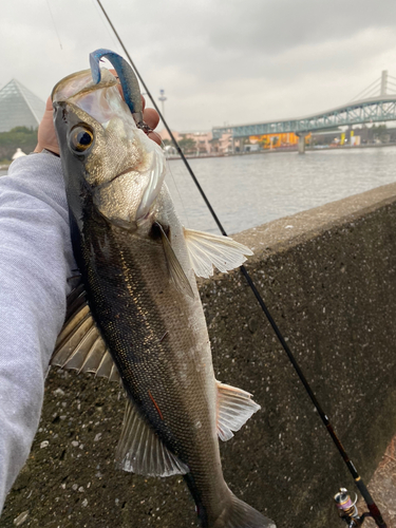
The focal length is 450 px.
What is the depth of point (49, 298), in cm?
33.4
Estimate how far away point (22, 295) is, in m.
0.316
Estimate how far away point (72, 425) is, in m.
0.406
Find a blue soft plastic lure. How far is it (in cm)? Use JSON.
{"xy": [123, 78], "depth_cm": 37.5}
